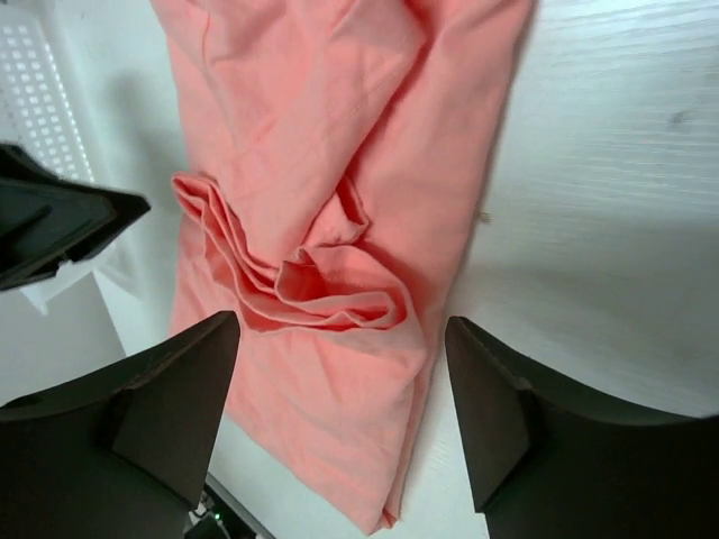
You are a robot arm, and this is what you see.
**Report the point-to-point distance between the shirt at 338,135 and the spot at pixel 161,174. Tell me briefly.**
Around 10.6 in.

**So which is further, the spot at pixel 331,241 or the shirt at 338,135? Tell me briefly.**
Farther: the spot at pixel 331,241

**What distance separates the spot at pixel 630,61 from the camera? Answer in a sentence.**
The camera is 5.2 in from the spot at pixel 630,61.

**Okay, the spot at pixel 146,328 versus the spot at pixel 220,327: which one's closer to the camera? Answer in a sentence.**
That's the spot at pixel 220,327.

